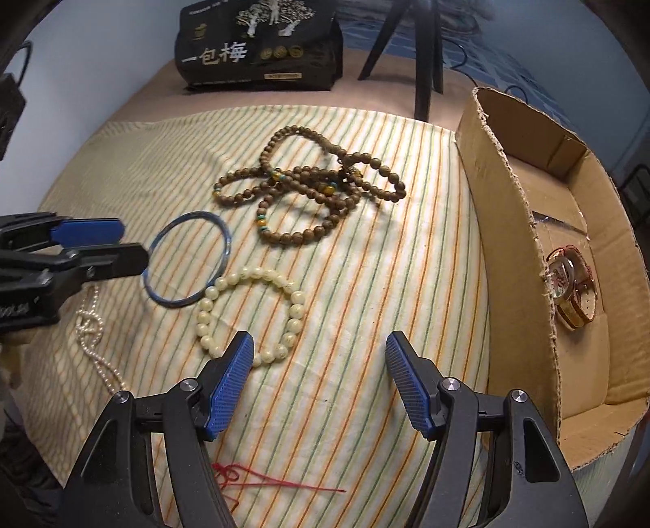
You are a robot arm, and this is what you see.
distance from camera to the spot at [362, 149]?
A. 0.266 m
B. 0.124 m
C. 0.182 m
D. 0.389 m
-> C
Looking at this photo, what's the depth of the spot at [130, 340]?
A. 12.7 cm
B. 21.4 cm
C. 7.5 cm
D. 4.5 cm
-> A
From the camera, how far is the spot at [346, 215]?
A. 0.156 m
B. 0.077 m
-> A
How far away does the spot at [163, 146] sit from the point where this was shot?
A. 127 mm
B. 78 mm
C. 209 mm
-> C
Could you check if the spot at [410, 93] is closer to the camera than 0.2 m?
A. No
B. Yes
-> A
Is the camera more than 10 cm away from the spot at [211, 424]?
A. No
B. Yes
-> A
